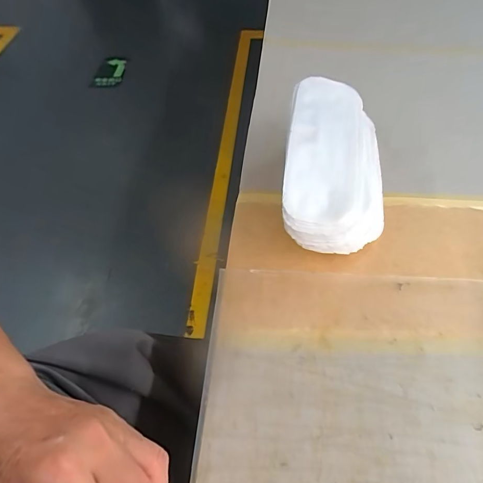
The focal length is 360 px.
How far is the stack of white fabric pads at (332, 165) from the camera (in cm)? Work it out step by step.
Edge pixels: (329, 78), (328, 253)
Physical size: about 18.4 cm
Apparent size = sqrt((329 - 328)^2 + (253 - 78)^2) = 175 px
Distance from the camera = focal length * physical size / apparent size = 360 * 18.4 / 175 = 37.9 cm
